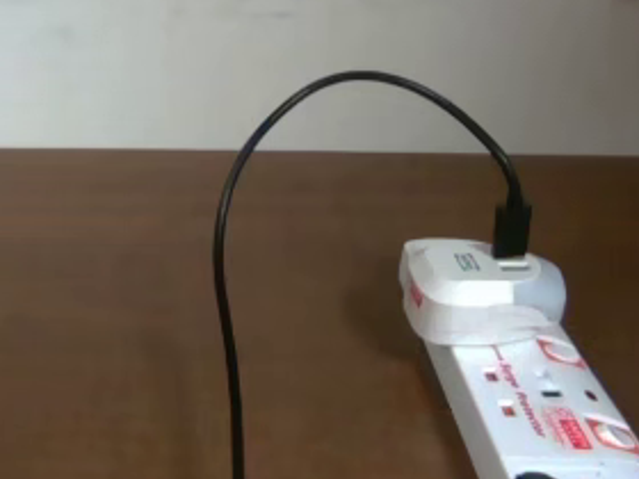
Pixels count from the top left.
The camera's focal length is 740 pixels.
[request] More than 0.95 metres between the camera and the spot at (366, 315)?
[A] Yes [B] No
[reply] [B] No
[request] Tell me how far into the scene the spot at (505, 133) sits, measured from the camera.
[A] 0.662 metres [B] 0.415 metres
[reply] [A] 0.662 metres
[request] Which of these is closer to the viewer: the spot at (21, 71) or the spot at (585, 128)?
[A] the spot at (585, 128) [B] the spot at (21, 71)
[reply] [B] the spot at (21, 71)
